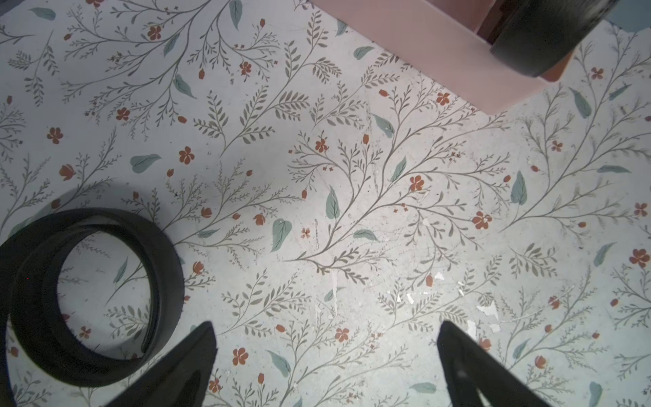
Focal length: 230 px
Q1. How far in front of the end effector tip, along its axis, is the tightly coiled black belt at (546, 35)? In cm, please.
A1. Close to 9.7 centimetres.

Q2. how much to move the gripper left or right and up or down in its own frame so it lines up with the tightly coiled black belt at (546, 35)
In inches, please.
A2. It's 5.1 inches to the right and 4.3 inches up in the gripper's frame.

